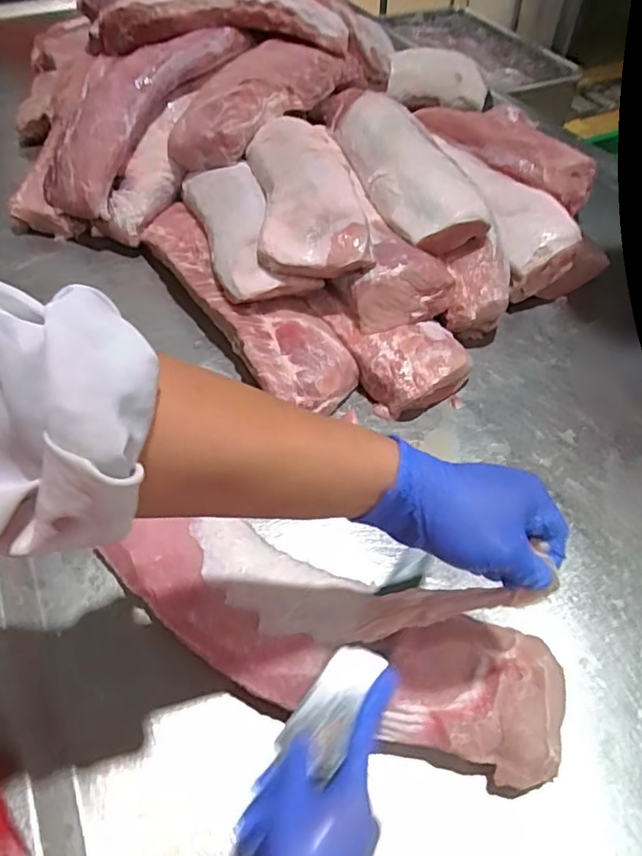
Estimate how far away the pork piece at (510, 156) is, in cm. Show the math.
Edge pixels: (418, 109), (582, 207)
True size ~ 31.3 cm
Apparent size = sqrt((582 - 418)**2 + (207 - 109)**2) = 191 px
Focal length ~ 570 px
Distance = focal length * true size / apparent size = 570 * 31.3 / 191 = 93.4 cm
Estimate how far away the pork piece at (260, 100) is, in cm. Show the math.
Edge pixels: (176, 164), (331, 54)
True size ~ 30.5 cm
Apparent size = sqrt((331 - 176)**2 + (164 - 54)**2) = 190 px
Distance = focal length * true size / apparent size = 570 * 30.5 / 190 = 91.5 cm
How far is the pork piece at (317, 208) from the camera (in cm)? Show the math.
Edge pixels: (303, 119), (303, 276)
True size ~ 21.0 cm
Apparent size = 276 - 119 = 157 px
Distance = focal length * true size / apparent size = 570 * 21.0 / 157 = 76.2 cm
